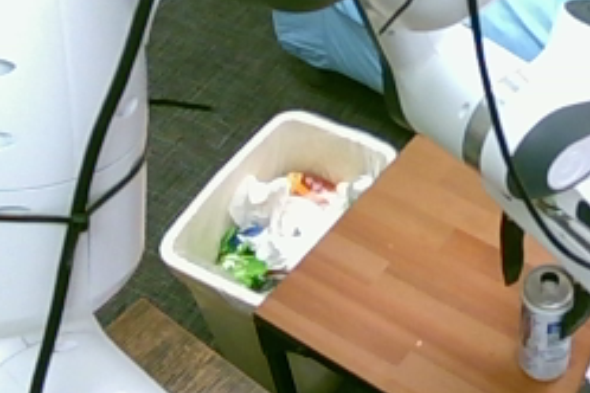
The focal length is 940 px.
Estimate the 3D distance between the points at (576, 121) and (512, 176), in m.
0.062
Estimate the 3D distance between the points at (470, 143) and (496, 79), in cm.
5.2
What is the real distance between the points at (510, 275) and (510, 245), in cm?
3.9
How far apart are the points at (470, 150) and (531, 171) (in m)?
0.053
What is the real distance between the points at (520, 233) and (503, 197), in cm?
4.1
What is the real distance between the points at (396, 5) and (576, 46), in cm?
22.6
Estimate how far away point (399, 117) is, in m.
0.770
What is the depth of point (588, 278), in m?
0.841
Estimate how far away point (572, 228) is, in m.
0.843
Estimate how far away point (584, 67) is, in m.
0.707
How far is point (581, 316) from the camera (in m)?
0.891
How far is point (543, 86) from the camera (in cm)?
69.6
